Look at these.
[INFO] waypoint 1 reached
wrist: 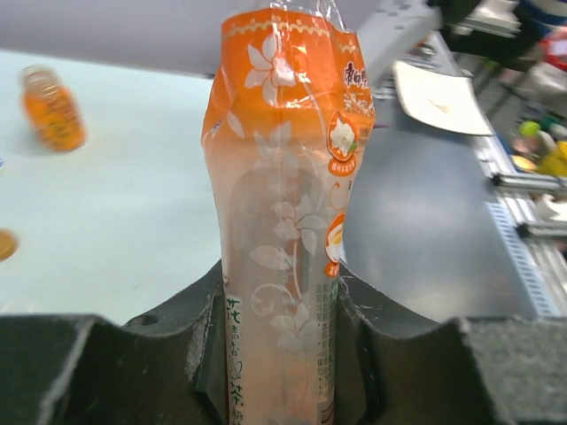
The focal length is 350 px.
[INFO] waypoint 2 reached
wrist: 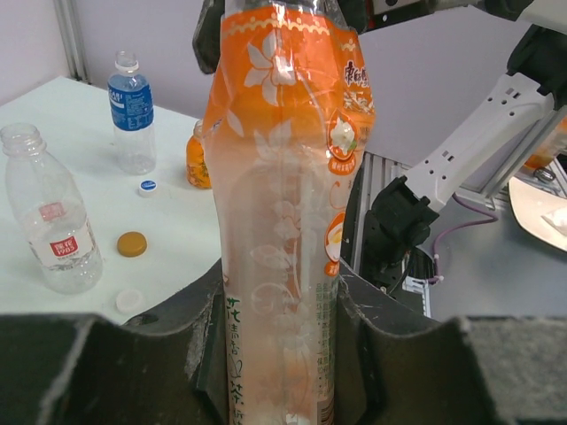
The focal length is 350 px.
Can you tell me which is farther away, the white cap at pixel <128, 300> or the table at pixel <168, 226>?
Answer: The table.
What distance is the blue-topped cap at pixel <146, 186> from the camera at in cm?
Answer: Approximately 58.2 cm.
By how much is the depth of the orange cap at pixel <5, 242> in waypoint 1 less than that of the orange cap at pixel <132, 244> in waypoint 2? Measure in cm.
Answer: 8.1 cm.
